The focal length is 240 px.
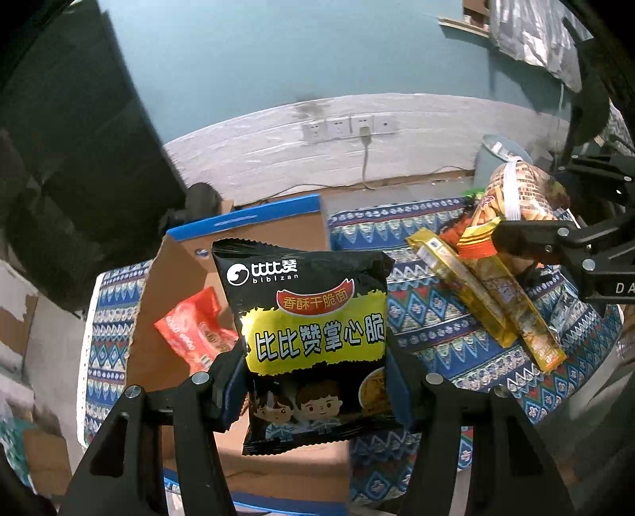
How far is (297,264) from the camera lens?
104 mm

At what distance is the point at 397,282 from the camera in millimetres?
320

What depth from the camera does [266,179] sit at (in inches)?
35.34

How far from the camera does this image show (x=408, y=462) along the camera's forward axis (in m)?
0.184

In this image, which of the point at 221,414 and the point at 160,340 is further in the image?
the point at 160,340

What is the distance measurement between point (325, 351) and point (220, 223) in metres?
0.250

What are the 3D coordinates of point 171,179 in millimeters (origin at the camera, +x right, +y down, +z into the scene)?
(-529, -323, 741)

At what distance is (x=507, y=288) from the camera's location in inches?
9.63

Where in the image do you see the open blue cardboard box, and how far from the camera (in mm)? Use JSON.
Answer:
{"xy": [254, 216], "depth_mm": 286}

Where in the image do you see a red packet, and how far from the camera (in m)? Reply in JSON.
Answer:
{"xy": [191, 334], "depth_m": 0.237}

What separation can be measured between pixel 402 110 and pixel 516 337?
0.808 metres

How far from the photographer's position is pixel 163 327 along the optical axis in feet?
0.785

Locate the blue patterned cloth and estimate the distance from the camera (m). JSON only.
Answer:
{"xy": [417, 302], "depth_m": 0.304}

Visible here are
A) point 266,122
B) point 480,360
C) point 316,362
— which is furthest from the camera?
point 266,122

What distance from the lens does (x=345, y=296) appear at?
0.331 ft

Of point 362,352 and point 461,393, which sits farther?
point 362,352

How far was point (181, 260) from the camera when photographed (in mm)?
322

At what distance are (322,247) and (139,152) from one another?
2.226 ft

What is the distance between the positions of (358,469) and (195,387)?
0.768 ft

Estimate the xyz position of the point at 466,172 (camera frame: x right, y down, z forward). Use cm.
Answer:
(72.1, -45.8, 94.3)
